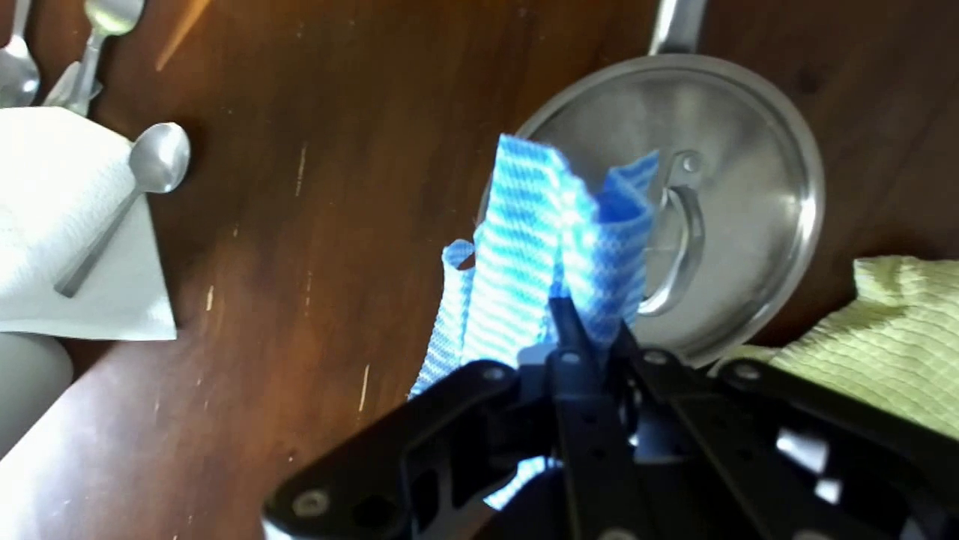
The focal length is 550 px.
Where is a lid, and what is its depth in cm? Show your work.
Pixel: (756, 202)
Opposite edges: (622, 62), (773, 316)
Span in pixels = √((773 - 622)² + (316 - 62)²) = 295 px
Physical span ≈ 16.5 cm
Distance from the camera = focal length · physical span / span in pixels = 550 · 16.5 / 295 = 30.8 cm
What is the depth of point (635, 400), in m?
0.12
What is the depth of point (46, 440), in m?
0.44
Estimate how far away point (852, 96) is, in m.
0.37
